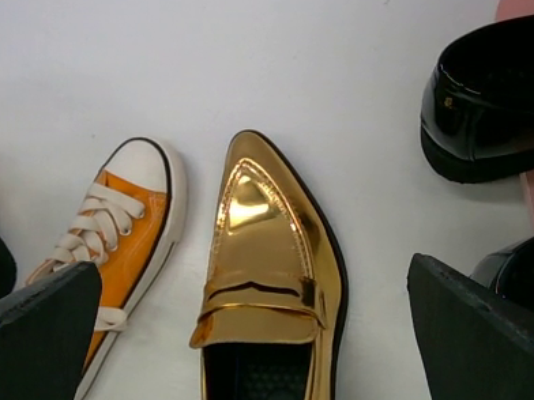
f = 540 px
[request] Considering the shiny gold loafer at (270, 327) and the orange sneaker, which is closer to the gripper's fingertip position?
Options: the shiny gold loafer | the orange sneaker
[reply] the shiny gold loafer
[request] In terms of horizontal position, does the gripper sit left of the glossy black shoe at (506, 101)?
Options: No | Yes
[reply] Yes
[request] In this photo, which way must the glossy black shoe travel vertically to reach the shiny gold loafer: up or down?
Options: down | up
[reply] down
